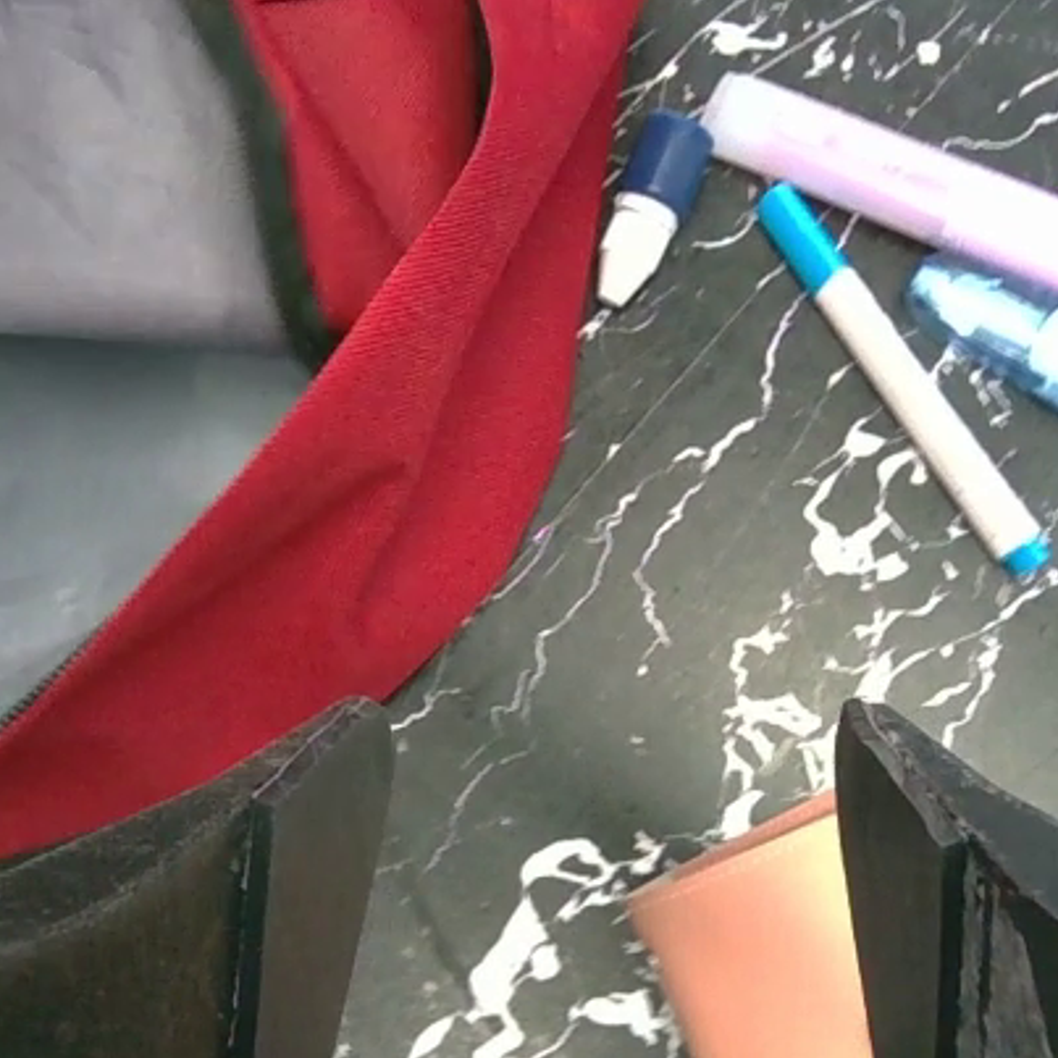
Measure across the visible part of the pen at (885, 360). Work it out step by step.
Real size ~ 12.3 cm
Edges: (766, 194), (1036, 569)
Size in the image = sqrt((1036 - 766)**2 + (569 - 194)**2) = 462 px
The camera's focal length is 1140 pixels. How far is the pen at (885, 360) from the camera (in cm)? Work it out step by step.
Distance = focal length * real size / size in the image = 1140 * 12.3 / 462 = 30.4 cm
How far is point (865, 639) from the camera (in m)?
0.296
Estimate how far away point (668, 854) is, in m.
0.287
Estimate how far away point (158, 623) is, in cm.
20.6
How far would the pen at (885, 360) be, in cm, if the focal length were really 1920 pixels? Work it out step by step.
Distance = focal length * real size / size in the image = 1920 * 12.3 / 462 = 51.1 cm
